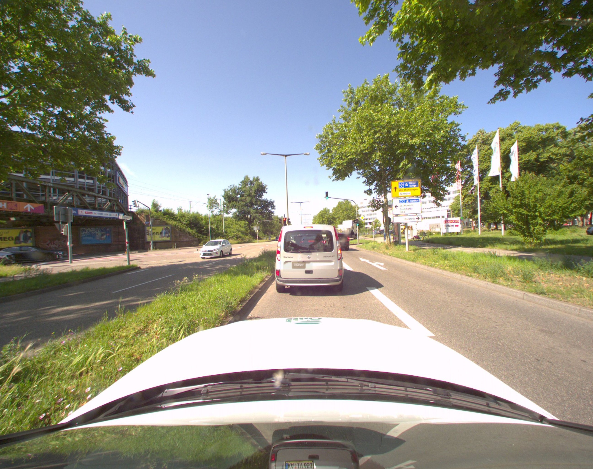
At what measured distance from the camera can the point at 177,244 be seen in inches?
1601

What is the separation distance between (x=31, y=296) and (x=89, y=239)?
3596cm

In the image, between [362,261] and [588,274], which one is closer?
[588,274]

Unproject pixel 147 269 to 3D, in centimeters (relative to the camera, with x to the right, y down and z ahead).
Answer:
(-891, 210, 1287)

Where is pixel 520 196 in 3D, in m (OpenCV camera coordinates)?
(13.74, -2.28, 13.88)

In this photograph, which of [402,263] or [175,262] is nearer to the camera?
[402,263]

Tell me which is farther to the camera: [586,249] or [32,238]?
[32,238]

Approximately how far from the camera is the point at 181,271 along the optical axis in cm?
1115

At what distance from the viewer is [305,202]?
6033cm

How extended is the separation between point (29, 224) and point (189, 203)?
43.4 m

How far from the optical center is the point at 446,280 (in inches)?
275

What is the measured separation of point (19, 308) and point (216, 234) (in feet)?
140

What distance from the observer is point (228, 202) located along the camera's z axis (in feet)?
245

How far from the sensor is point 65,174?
1170 cm

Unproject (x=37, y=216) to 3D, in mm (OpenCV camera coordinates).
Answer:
(-30924, -1936, 26074)

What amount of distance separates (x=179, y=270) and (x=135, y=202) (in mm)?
20469

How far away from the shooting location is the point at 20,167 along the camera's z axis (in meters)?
10.7

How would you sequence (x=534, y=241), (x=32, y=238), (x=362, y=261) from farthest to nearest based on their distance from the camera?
(x=32, y=238), (x=534, y=241), (x=362, y=261)

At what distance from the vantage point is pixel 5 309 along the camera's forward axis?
5899 millimetres

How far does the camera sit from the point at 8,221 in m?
29.3

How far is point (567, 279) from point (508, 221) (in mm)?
12329

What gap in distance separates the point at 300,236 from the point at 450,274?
5.26 meters

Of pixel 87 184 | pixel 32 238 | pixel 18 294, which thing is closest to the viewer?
pixel 18 294
